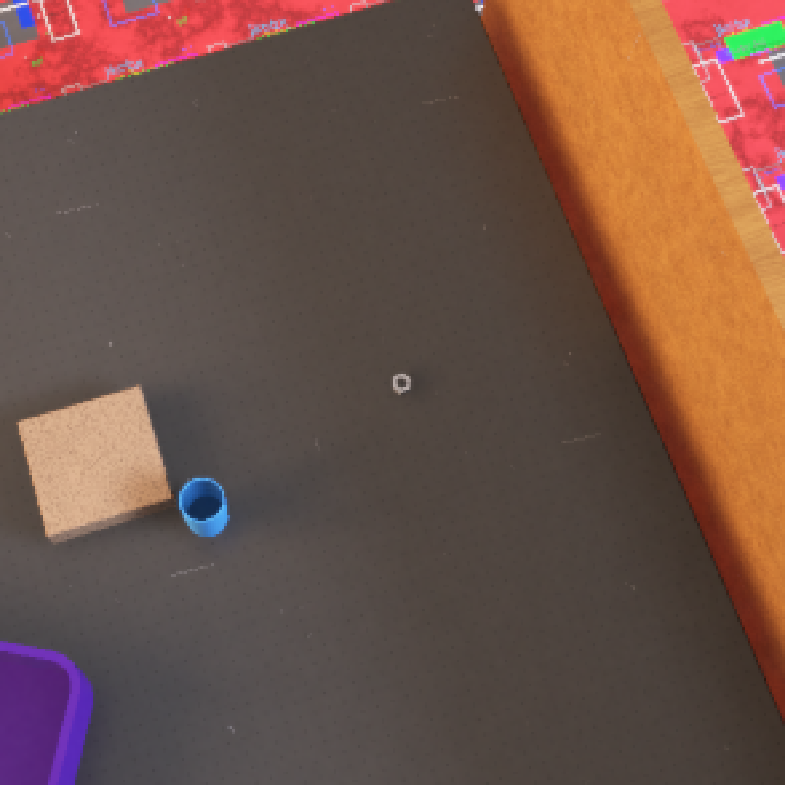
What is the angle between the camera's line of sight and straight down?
~19 degrees
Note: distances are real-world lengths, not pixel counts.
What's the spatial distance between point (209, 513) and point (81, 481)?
~4 inches
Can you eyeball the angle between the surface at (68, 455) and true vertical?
~90 degrees
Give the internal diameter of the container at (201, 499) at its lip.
~1 inch
